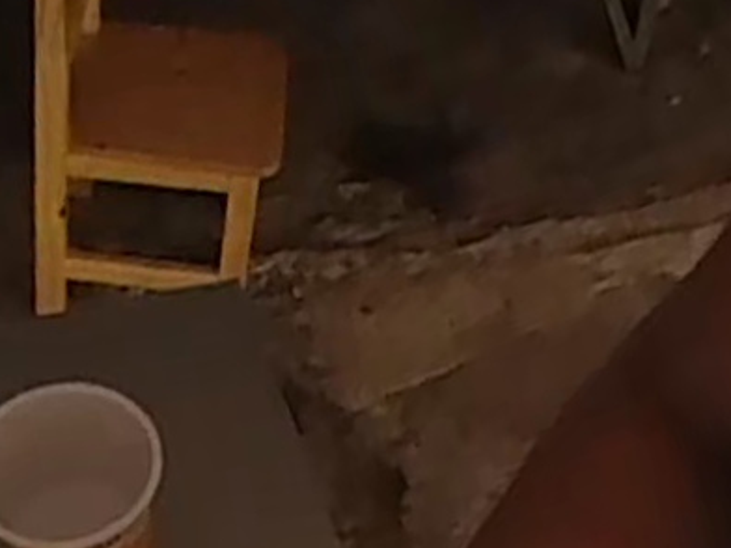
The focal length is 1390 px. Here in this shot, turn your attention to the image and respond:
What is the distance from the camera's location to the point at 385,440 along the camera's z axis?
1.723m

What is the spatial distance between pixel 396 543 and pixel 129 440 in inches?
35.58

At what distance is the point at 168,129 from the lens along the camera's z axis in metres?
1.660

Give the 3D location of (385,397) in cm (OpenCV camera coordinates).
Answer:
(2.3, 15.5, 176.4)

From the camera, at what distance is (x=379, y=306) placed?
185.7 centimetres

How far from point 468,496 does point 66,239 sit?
58.1cm

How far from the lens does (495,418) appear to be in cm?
179.5

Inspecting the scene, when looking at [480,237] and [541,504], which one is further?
[480,237]

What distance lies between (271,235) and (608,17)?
2.086ft

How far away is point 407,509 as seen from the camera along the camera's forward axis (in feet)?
5.408

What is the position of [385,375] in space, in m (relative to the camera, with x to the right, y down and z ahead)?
(0.024, 0.129, 1.788)

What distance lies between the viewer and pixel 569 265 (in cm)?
195.5

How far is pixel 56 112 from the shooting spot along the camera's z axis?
1.579 meters

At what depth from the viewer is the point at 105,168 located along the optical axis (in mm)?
1678

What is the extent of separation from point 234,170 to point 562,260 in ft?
1.717

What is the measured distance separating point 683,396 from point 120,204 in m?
1.371

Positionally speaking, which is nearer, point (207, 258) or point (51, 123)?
point (51, 123)

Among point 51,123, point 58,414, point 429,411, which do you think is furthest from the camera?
point 429,411

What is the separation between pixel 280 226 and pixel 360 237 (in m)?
0.113

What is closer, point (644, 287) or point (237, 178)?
point (237, 178)

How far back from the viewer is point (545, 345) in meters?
1.869

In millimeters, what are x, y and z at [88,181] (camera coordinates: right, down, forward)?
(-340, -113, 1682)

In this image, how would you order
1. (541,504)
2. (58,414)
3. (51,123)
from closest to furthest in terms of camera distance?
(541,504), (58,414), (51,123)
